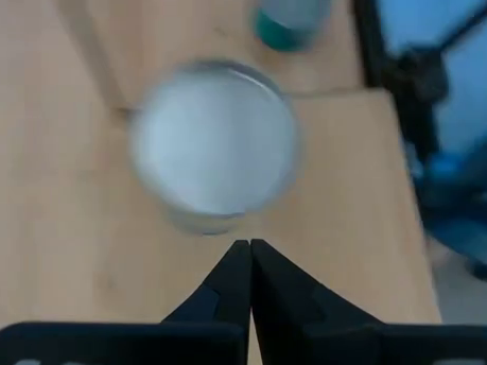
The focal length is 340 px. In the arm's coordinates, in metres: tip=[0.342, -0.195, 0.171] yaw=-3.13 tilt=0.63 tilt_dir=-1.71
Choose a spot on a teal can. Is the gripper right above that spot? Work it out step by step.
Teal can: pixel (290, 19)
Where the gripper would land: (204, 277)
Offset right in the picture ≈ 0.067 m
Offset up in the picture ≈ 0.207 m
Picture right, in the arm's axes = (cos(yaw), sin(yaw)) = (cos(-3.13), sin(-3.13)) = (-1.000, -0.012)
Picture up, in the arm's axes = (-sin(yaw), cos(yaw)) = (0.012, -1.000)
Move = offset right × picture right + offset up × picture up = 0.067 × (-1.000, -0.012) + 0.207 × (0.012, -1.000) = (-0.065, -0.208) m
New position = tip + move = (0.342, -0.195) + (-0.065, -0.208) = (0.277, -0.403) m
Length of the move = √((-0.065)² + (-0.208)²) = 0.218 m
Lined up (within 0.02 m)? 0.218 ≥ 0.02, so no
